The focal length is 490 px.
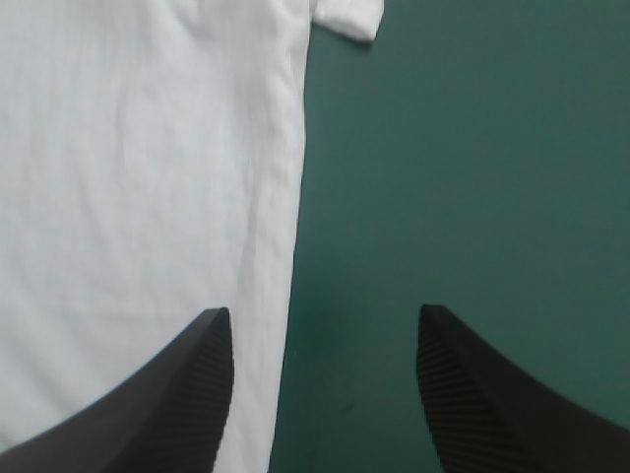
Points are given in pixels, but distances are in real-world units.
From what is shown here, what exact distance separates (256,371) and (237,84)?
0.179 metres

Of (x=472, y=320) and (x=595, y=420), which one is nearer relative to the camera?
(x=595, y=420)

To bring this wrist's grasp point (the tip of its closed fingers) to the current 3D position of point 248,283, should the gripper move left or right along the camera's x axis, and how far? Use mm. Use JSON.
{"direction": "left", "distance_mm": 42}

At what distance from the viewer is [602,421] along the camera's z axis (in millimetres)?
72

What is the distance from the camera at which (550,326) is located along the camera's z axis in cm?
30.9

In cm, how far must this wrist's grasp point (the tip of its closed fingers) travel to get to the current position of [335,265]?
18.4

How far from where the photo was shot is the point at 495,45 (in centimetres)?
32.8

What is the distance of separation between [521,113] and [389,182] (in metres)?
0.100

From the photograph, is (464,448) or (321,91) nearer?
(464,448)

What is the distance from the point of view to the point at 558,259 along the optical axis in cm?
31.5

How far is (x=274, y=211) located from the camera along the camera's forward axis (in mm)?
305

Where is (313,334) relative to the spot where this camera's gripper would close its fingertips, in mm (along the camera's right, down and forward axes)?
(-2, 42, 178)

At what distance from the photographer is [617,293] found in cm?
31.4

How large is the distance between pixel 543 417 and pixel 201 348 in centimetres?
6.1

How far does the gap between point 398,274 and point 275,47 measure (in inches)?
6.50

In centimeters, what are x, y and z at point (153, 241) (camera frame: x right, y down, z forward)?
(-9.8, 1.7, 29.7)

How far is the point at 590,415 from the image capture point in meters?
0.073

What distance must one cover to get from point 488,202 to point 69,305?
0.868ft

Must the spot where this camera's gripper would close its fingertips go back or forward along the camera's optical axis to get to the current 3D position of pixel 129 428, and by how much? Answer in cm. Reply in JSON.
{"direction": "back", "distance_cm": 5.2}

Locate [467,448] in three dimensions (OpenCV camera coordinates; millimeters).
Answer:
(27, 42, 88)

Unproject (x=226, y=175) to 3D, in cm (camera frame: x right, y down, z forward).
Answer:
(-5.5, -2.4, 30.5)

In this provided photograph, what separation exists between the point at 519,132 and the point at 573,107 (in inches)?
1.62

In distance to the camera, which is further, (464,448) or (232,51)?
(232,51)

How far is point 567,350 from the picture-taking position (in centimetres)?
30.7

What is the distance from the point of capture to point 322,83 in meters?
0.319
